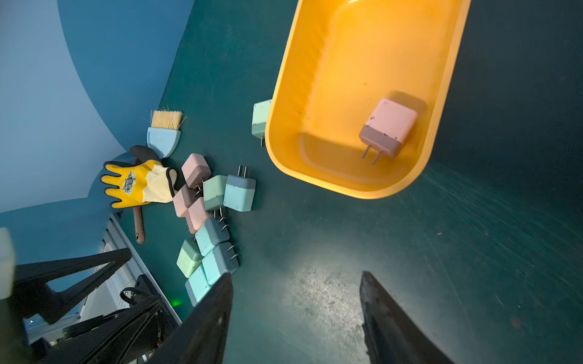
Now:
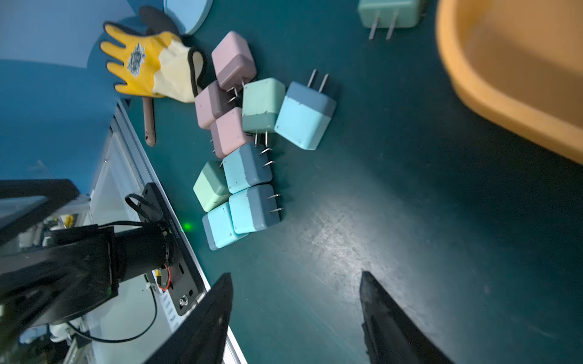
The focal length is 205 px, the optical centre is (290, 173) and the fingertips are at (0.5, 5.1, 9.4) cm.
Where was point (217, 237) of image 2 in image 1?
[197, 294]
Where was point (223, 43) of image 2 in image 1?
[188, 161]
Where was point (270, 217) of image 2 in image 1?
[230, 264]
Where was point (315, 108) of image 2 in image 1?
[241, 186]
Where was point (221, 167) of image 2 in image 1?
[194, 241]
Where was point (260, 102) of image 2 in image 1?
[213, 190]
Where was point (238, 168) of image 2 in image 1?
[205, 236]
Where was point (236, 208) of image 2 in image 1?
[208, 265]
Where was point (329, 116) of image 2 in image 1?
[253, 188]
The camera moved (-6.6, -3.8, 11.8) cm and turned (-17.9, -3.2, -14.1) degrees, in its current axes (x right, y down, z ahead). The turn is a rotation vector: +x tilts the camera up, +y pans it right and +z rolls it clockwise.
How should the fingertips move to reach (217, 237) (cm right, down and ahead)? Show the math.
In image 1: (197, 294)
Lens distortion: small, but non-square pixels can throw off triangulation
Depth by eye ≈ 23.5 cm
Right of the camera ≈ -8.4 cm
Down from the camera ≈ 6.9 cm
Offset = (right, down, depth) − fingertips = (-8.4, 6.9, 23.5) − (0.5, 5.1, 9.4) = (-8.9, 1.8, 14.1) cm
Would the fingertips close on that exact spot? no
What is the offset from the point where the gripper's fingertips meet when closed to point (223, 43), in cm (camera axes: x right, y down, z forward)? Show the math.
In image 1: (188, 161)
Lens distortion: small, but non-square pixels can throw off triangulation
Depth by eye ≈ 22.7 cm
Right of the camera ≈ -7.5 cm
Down from the camera ≈ -13.4 cm
Offset = (right, down, depth) − fingertips = (-7.5, -13.4, 22.7) − (0.5, 5.1, 9.4) = (-8.0, -18.5, 13.3) cm
Would the fingertips close on that exact spot? no
